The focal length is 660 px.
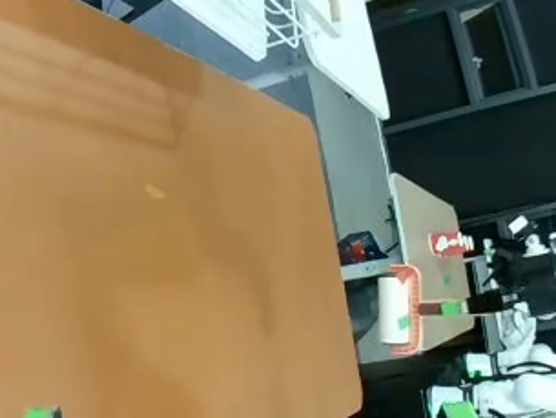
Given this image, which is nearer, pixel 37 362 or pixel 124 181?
pixel 37 362

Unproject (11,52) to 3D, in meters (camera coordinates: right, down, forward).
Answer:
(-0.257, -0.155, 0.597)

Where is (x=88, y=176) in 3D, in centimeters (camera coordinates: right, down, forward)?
(-19.6, -3.5, 66.7)

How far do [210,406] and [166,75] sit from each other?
42.9cm

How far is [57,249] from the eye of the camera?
1.962ft

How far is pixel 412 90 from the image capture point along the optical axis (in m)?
4.160

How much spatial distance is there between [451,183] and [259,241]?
3.251 metres

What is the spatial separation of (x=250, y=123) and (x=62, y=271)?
53.6 cm

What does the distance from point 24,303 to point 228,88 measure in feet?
1.886

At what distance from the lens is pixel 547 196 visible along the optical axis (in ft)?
12.524

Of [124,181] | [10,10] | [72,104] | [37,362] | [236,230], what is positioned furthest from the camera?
[236,230]

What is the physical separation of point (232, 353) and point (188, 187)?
22.4 cm

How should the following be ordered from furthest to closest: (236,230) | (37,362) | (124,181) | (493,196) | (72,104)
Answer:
(493,196), (236,230), (124,181), (72,104), (37,362)

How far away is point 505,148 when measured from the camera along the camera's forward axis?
3.927 meters

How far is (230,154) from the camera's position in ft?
3.220

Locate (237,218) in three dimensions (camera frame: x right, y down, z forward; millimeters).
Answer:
(-58, 13, 953)

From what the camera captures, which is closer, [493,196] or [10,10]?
[10,10]

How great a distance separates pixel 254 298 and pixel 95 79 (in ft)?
1.298

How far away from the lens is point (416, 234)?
2.282 meters

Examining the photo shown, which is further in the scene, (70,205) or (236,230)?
(236,230)

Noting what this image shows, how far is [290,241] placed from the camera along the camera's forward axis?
3.643ft

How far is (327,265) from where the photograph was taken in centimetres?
124.7

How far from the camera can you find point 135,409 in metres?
0.648
